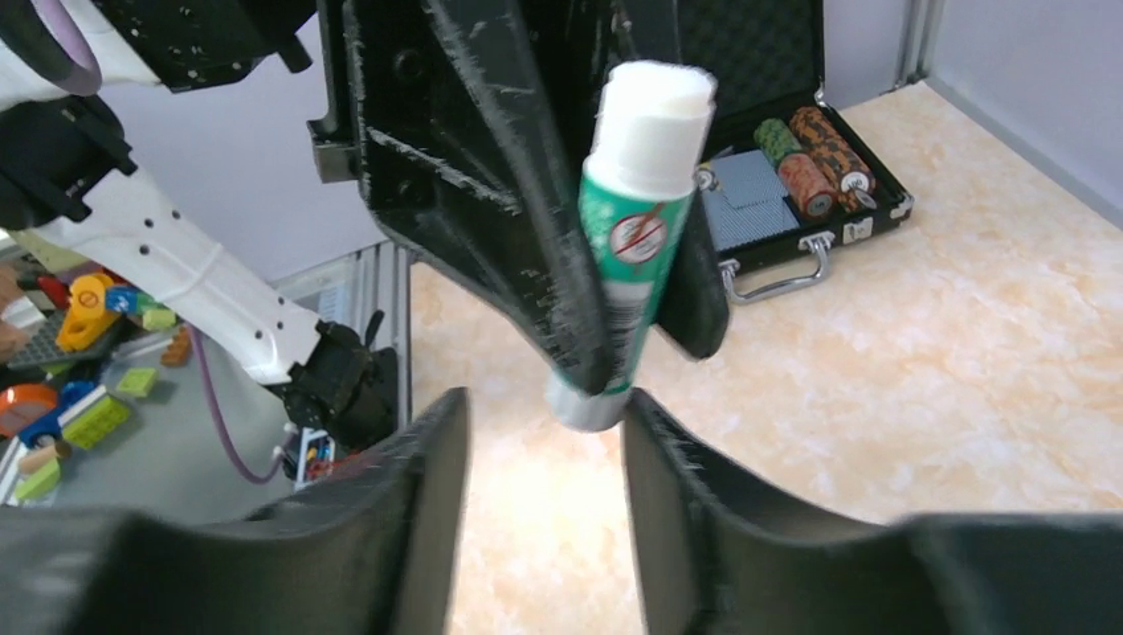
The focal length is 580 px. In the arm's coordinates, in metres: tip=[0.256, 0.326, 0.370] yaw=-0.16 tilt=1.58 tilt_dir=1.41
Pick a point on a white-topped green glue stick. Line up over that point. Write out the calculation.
White-topped green glue stick: pixel (657, 95)
Where the gripper would land: (546, 400)
Error right in the image ≈ 0.037 m
Error up in the image ≈ 0.000 m
Image right, in the arm's axes = (cos(yaw), sin(yaw)) = (cos(-0.16), sin(-0.16)) = (0.987, -0.159)
Image up, in the arm's axes = (-sin(yaw), cos(yaw)) = (0.159, 0.987)
Move = error right * image right + error up * image up = 0.037 * (0.987, -0.159) + 0.000 * (0.159, 0.987) = (0.037, -0.006) m
New position = tip + move = (0.256, 0.326) + (0.037, -0.006) = (0.293, 0.320) m
Distance to move = sqrt(0.037^2 + (-0.006)^2) = 0.037 m
Lined up already (within 0.02 m)? 0.037 >= 0.02, so no
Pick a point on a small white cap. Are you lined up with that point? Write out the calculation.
Small white cap: pixel (587, 413)
Where the gripper would land: (546, 400)
Error right in the image ≈ 0.013 m
Error up in the image ≈ -0.014 m
Image right, in the arm's axes = (cos(yaw), sin(yaw)) = (cos(-0.16), sin(-0.16)) = (0.987, -0.159)
Image up, in the arm's axes = (-sin(yaw), cos(yaw)) = (0.159, 0.987)
Move = error right * image right + error up * image up = 0.013 * (0.987, -0.159) + (-0.014) * (0.159, 0.987) = (0.011, -0.016) m
New position = tip + move = (0.256, 0.326) + (0.011, -0.016) = (0.267, 0.310) m
Distance to move = sqrt(0.011^2 + (-0.016)^2) = 0.019 m
Lined up (within 0.02 m)? 0.019 < 0.02, so yes
